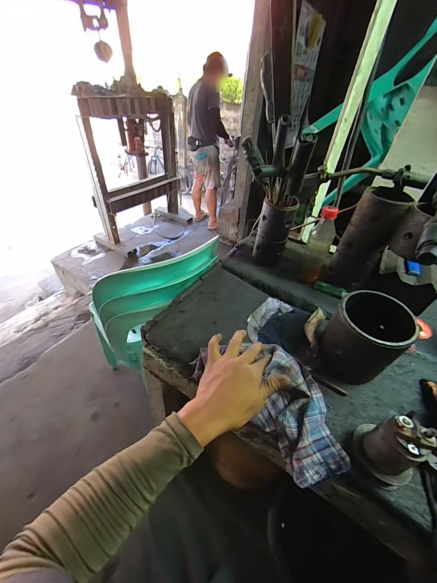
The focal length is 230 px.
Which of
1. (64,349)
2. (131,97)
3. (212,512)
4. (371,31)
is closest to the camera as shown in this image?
(371,31)

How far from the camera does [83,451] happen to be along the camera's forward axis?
36.83 inches

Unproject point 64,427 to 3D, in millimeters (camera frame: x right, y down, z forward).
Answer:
(-716, 632, 1087)

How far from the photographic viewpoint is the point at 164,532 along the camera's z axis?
0.39 metres

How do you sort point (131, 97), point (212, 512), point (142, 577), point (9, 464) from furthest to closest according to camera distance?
point (131, 97), point (9, 464), point (212, 512), point (142, 577)

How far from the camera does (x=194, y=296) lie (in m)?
0.55

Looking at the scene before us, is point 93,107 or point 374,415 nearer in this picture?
point 374,415

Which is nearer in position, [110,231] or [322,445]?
[322,445]

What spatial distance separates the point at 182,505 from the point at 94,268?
8.192 feet

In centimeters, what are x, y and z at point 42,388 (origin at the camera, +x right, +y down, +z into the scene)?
(-90.1, 49.4, 119.3)

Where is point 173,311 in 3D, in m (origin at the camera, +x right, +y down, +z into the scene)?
(-0.098, 0.044, 0.510)

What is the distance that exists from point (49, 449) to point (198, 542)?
97.8cm

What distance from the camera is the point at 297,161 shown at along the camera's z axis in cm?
39.8

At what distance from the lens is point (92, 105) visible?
6.209 ft

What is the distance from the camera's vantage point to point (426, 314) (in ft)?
1.78

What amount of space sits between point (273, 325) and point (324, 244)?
224mm

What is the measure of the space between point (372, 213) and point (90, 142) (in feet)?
8.02

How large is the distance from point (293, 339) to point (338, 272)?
220 mm

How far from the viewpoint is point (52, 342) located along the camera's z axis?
1.74 metres

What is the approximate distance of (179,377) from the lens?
0.44 m

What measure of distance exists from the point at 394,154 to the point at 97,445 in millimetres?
1438

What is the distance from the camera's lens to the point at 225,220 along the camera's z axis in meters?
2.56

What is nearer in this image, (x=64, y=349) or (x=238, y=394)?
(x=238, y=394)
